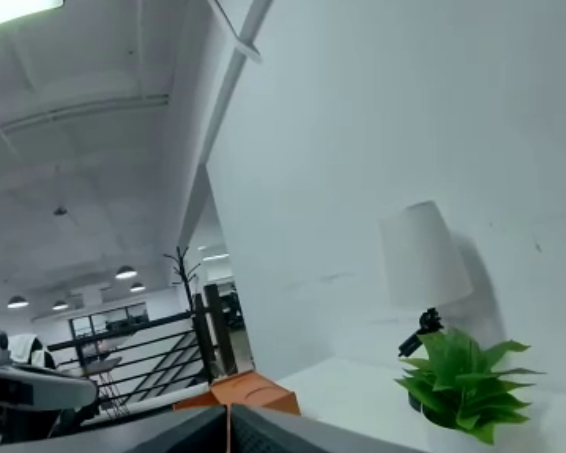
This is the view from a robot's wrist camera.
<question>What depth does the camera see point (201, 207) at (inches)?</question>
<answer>Roughly 106.5 in</answer>
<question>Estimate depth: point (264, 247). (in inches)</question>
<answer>Roughly 48.3 in</answer>
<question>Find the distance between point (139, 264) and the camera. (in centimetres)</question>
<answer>Roughly 462.8 cm</answer>
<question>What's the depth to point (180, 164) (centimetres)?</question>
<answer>Roughly 249.6 cm</answer>
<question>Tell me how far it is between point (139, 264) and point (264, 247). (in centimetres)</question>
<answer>Roughly 463.4 cm</answer>
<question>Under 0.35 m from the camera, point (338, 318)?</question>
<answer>No</answer>
